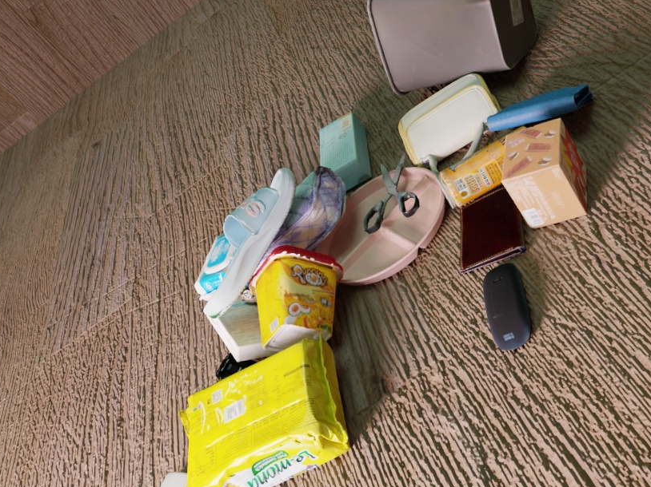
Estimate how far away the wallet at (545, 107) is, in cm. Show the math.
Endpoints: (486, 124), (591, 92)
Real span ≈ 15.9 cm
Apparent span = √((591 - 486)² + (124 - 92)²) = 110 px
Focal length ≈ 730 px
Depth = focal length · real span / apparent span = 730 · 15.9 / 110 = 105.5 cm
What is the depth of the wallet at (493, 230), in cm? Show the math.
Endpoints: (494, 189), (494, 262)
Real span ≈ 9.8 cm
Apparent span = 262 - 189 = 73 px
Depth = focal length · real span / apparent span = 730 · 9.8 / 73 = 98.0 cm
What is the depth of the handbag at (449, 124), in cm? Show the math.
Endpoints: (405, 149), (492, 94)
Real span ≈ 16.4 cm
Apparent span = √((492 - 405)² + (149 - 94)²) = 103 px
Depth = focal length · real span / apparent span = 730 · 16.4 / 103 = 116.2 cm
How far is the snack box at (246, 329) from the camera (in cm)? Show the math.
Endpoints: (235, 301), (268, 356)
Real span ≈ 9.6 cm
Apparent span = √((268 - 235)² + (356 - 301)²) = 64 px
Depth = focal length · real span / apparent span = 730 · 9.6 / 64 = 109.5 cm
